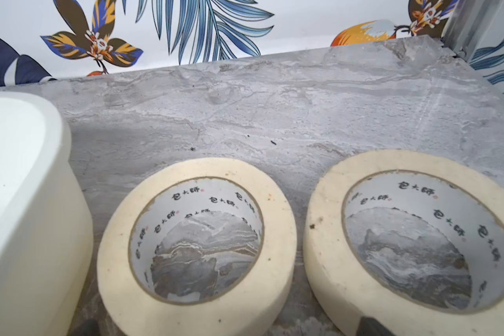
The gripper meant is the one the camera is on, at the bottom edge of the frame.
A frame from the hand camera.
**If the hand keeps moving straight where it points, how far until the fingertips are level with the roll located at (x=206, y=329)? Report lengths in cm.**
1.8 centimetres

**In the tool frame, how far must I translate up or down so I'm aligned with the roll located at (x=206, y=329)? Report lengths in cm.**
2.1 centimetres down

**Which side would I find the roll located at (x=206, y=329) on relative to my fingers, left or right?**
Left

